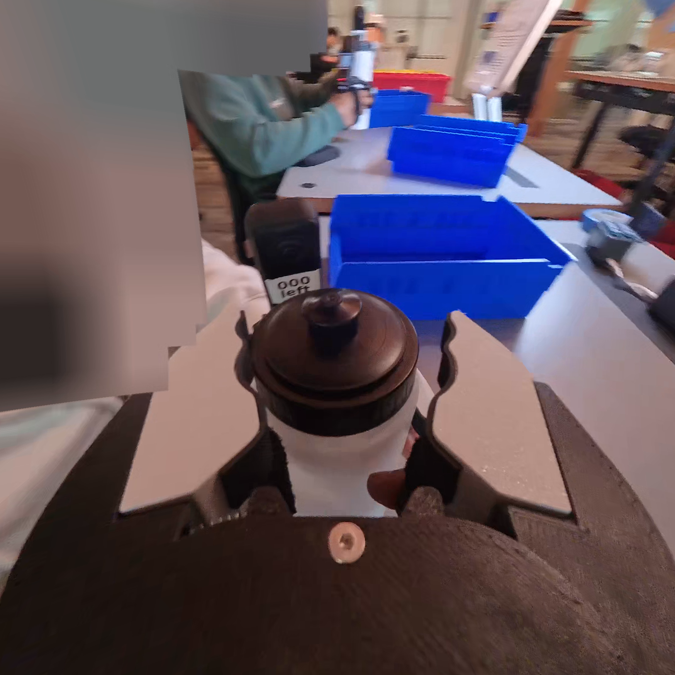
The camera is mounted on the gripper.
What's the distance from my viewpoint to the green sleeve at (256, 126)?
I'd say 761 mm.
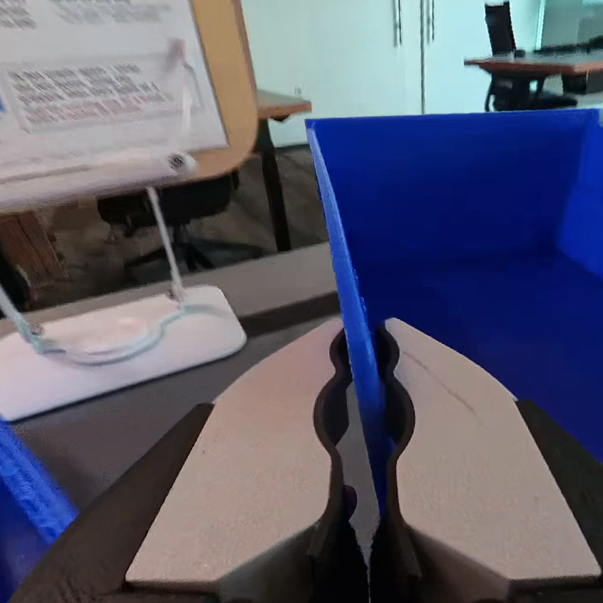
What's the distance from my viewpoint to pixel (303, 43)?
I'd say 4496 mm.
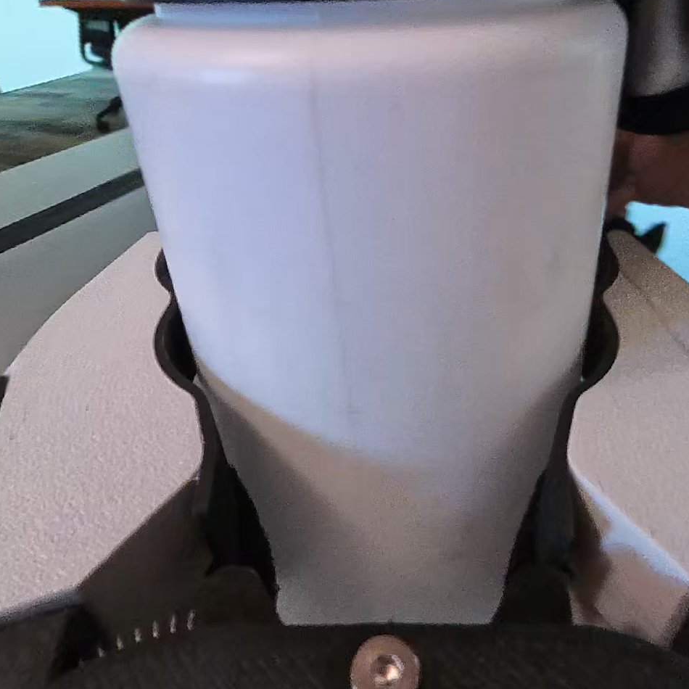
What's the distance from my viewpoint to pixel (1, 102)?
I'd say 4295 mm.
